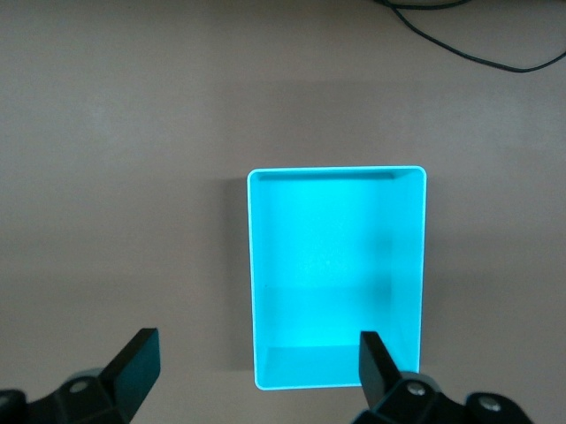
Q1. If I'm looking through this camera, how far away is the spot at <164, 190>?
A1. 0.549 m

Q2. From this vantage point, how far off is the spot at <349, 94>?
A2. 0.535 m

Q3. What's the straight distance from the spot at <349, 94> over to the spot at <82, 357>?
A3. 0.627 m

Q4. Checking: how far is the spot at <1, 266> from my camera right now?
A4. 0.561 m

